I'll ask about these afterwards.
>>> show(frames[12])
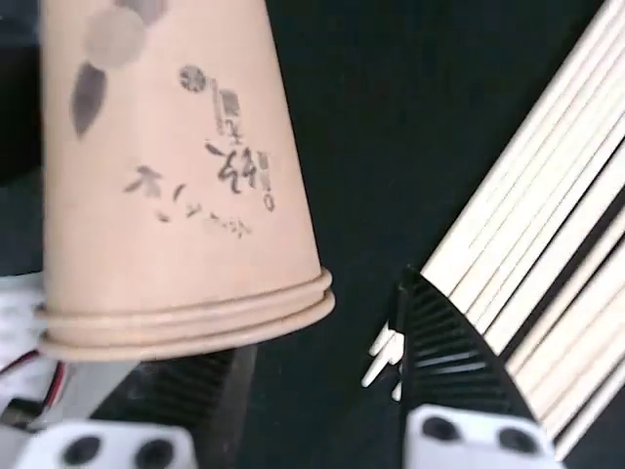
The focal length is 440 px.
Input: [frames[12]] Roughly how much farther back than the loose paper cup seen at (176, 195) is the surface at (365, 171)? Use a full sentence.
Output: Behind the loose paper cup seen at (176, 195), at a greater camera distance, sits the surface at (365, 171), by 8.0 centimeters.
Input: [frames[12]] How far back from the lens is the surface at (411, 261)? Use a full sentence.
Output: From the lens, the surface at (411, 261) is about 19.0 centimeters away.
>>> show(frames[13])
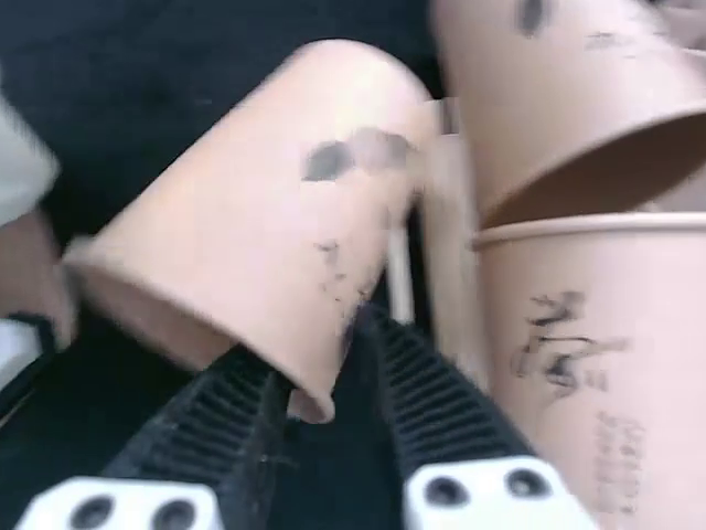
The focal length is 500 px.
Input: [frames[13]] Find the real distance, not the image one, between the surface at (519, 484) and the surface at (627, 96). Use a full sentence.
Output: The distance from the surface at (519, 484) to the surface at (627, 96) is 9.4 centimeters.
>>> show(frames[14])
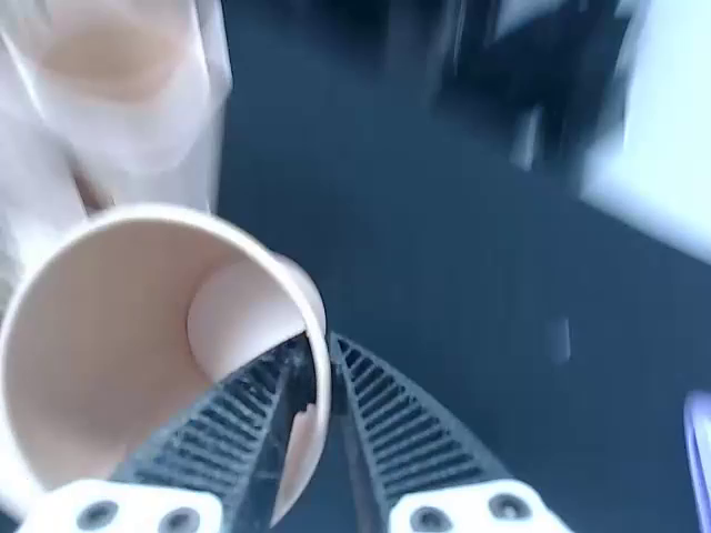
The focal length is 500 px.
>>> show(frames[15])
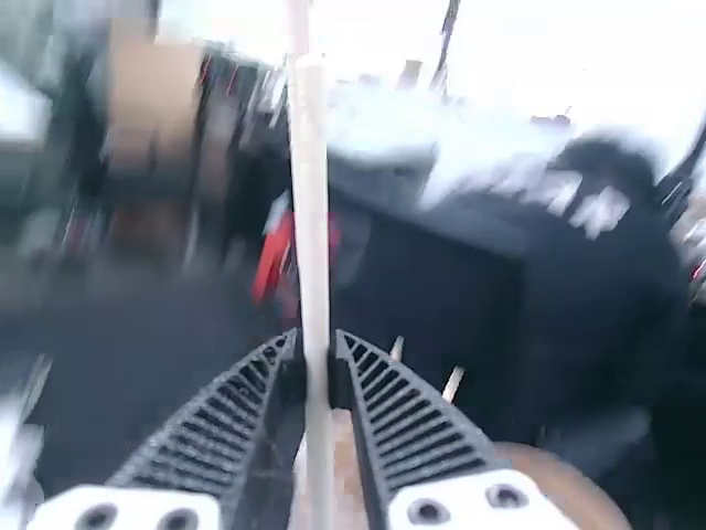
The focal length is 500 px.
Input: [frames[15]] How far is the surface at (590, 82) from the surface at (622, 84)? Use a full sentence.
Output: The distance from the surface at (590, 82) to the surface at (622, 84) is 12.8 centimeters.
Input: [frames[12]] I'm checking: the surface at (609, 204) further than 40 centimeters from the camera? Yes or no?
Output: No.
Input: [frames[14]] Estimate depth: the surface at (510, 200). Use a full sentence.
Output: The range from the camera to the surface at (510, 200) is 45.8 centimeters.
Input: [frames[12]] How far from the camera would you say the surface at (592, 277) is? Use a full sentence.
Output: The z-distance from the camera to the surface at (592, 277) is 20.7 centimeters.
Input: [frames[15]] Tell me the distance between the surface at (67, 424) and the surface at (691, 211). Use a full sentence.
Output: The surface at (67, 424) and the surface at (691, 211) are 177.7 centimeters apart.
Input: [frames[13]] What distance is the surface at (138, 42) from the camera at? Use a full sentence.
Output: Seen from the camera, the surface at (138, 42) lies at a depth of 18.2 centimeters.
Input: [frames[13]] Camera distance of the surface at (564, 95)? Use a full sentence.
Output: From where the picture was taken, the surface at (564, 95) is about 12.9 centimeters away.
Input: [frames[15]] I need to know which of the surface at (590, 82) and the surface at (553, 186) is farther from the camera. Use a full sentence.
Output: Of the surface at (590, 82) and the surface at (553, 186), the more distant from the viewpoint is the surface at (590, 82).
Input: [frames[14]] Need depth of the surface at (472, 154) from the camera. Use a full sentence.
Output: The picture puts the surface at (472, 154) at a depth of 47.3 centimeters.
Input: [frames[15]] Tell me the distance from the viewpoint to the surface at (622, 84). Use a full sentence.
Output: Seen from the camera, the surface at (622, 84) lies at a depth of 195.4 centimeters.
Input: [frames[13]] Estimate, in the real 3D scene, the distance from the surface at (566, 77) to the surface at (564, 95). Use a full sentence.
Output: Taking depth into account, the surface at (566, 77) and the surface at (564, 95) are 0.5 centimeters apart.
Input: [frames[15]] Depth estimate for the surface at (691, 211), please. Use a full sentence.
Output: From where the picture was taken, the surface at (691, 211) is about 157.8 centimeters away.
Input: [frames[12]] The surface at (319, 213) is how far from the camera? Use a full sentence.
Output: The z-distance from the camera to the surface at (319, 213) is 17.5 centimeters.
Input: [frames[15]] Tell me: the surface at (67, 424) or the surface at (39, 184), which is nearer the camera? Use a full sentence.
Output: In the depth comparison of the surface at (67, 424) and the surface at (39, 184), the closer one is the surface at (67, 424).
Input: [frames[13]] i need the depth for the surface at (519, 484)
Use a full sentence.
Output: By my estimate, the surface at (519, 484) is 7.9 centimeters from the camera.
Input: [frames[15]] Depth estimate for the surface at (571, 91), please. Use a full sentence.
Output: The surface at (571, 91) has a depth from the camera of 210.3 centimeters.
